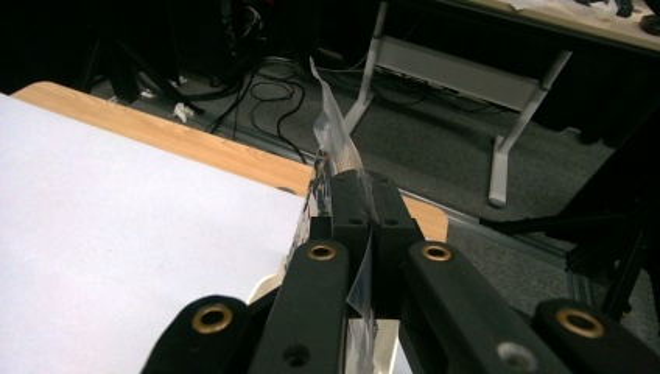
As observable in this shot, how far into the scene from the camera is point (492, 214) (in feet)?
4.526

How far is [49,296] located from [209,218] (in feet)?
0.605

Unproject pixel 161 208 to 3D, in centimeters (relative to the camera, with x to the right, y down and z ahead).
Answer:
(-22.6, 2.9, 45.4)

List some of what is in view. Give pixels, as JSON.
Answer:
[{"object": "bag", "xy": [333, 147]}]

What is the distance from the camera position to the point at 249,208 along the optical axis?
1.542ft

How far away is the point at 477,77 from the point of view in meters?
1.474

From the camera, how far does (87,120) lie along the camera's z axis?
57.7cm

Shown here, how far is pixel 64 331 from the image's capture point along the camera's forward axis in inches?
13.53

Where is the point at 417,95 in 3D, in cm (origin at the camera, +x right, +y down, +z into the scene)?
(49.5, -50.8, 189.2)

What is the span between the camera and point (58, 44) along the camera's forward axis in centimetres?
123.2

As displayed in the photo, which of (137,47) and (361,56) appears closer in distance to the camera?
(137,47)

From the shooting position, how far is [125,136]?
561 mm

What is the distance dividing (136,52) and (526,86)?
1.661m

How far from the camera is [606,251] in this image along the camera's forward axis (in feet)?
3.643

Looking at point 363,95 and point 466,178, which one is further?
point 363,95

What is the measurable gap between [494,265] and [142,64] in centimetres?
163.7

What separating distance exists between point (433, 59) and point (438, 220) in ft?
3.913

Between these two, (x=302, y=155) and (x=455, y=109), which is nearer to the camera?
(x=302, y=155)
